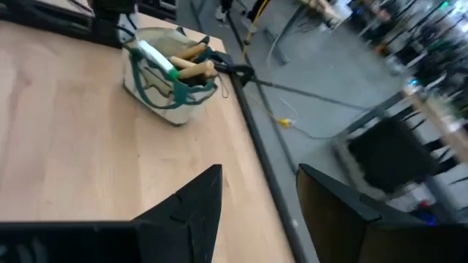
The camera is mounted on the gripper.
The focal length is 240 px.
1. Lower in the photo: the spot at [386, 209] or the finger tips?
the spot at [386, 209]
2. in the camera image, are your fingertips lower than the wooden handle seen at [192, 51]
yes
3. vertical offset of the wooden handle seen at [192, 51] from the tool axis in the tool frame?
1.7 inches up
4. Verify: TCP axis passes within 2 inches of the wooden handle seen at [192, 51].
no
